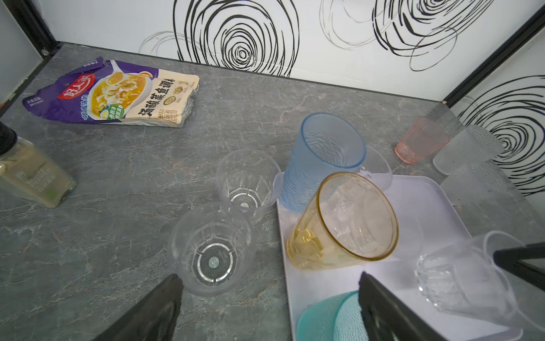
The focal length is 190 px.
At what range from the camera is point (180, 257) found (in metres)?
0.25

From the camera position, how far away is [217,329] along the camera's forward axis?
225mm

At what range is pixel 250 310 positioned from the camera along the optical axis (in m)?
0.24

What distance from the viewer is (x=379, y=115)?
1.781ft

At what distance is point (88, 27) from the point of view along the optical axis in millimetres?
433

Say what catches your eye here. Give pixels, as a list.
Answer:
- amber glass (342, 218)

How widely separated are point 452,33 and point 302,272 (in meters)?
0.73

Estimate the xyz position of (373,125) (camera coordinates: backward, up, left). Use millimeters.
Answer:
(-511, 117, -275)

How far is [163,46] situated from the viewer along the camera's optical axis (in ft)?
1.57

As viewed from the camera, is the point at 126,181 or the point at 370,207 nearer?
the point at 370,207

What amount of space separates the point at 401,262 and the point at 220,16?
607 millimetres

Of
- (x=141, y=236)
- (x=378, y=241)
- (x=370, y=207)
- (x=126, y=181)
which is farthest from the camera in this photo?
(x=126, y=181)

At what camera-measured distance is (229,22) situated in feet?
1.52

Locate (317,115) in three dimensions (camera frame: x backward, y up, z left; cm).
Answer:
(-24.2, 6.8, -6.0)

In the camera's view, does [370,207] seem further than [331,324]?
Yes

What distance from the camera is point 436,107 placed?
0.65 m

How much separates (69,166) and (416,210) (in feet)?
2.00

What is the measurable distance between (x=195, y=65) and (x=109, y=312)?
473 mm
